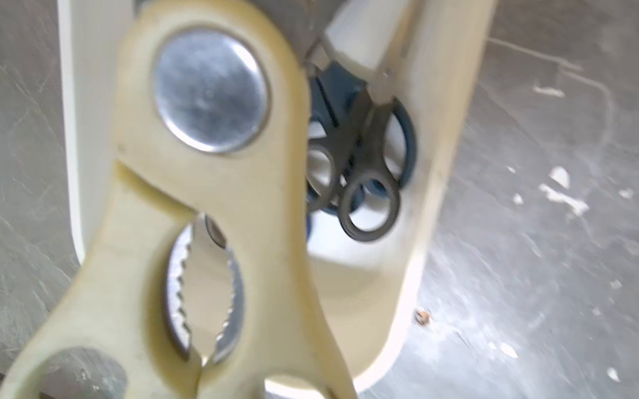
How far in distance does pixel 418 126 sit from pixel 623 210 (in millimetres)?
108

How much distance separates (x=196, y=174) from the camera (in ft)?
0.239

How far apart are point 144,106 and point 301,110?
0.029m

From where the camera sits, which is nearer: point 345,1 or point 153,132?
point 153,132

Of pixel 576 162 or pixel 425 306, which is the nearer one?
pixel 576 162

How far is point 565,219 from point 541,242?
0.050ft

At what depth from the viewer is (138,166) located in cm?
7.3

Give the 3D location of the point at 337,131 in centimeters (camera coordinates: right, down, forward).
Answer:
(1.0, -3.2, 18.3)

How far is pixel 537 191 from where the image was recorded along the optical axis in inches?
6.87

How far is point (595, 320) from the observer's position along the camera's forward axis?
177mm

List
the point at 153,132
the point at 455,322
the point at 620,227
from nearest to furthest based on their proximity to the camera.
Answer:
the point at 153,132
the point at 620,227
the point at 455,322

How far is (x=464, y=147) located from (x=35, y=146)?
0.937 feet

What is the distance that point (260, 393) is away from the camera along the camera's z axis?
0.292ft

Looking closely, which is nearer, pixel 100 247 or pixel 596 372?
pixel 100 247

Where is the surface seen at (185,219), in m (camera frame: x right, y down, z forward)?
(-0.028, 0.004, 0.079)

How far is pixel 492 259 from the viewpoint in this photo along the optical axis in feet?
0.614

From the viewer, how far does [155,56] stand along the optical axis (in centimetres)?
6.6

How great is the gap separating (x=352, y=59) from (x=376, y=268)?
10.9cm

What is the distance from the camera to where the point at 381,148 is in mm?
180

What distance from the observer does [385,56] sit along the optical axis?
0.604 ft

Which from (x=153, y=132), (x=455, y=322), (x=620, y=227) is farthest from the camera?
(x=455, y=322)

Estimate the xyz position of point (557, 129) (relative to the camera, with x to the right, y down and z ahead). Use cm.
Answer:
(11.6, -3.1, 16.7)

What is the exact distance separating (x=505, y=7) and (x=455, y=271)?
12.5 cm
